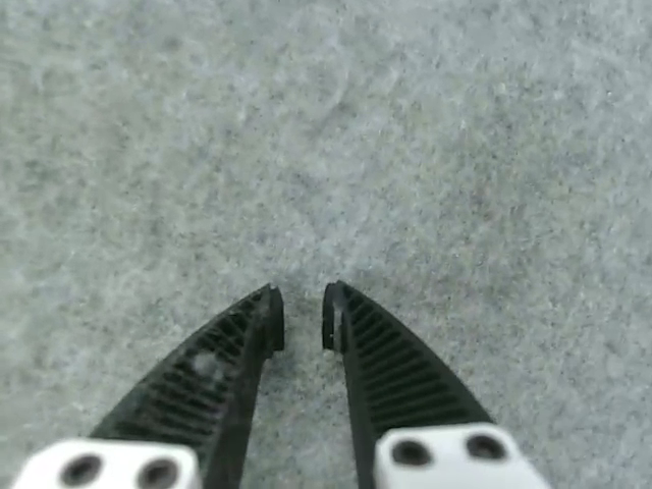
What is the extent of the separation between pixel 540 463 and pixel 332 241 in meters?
0.10

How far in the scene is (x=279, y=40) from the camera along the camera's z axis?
0.13 m

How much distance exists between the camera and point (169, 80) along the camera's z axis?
12.8 cm

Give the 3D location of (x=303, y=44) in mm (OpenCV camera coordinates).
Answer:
(-5, -57, 135)

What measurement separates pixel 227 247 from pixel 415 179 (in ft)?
0.20

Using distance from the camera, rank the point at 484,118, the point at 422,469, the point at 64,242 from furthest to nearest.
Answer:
1. the point at 484,118
2. the point at 64,242
3. the point at 422,469

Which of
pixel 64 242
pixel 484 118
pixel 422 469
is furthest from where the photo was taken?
pixel 484 118

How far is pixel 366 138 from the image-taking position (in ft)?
0.46

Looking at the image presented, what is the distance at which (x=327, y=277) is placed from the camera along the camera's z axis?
138 millimetres

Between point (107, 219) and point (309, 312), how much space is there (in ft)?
0.20

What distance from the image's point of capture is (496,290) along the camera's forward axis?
150 millimetres

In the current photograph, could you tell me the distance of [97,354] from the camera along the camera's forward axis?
12.5 cm

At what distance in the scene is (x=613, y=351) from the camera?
0.16 meters

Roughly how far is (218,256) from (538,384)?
0.11 metres

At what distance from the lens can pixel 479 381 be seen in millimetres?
151

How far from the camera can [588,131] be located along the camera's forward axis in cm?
15.8

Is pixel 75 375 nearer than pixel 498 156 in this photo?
Yes

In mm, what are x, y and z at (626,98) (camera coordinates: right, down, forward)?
(106, -49, 160)

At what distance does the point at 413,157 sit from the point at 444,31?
0.133 ft

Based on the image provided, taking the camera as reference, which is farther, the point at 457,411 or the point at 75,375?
the point at 75,375

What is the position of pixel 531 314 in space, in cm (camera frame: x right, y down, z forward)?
(7.0, 2.4, 15.3)

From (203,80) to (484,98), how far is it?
8.7cm

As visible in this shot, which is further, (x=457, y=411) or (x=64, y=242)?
(x=64, y=242)
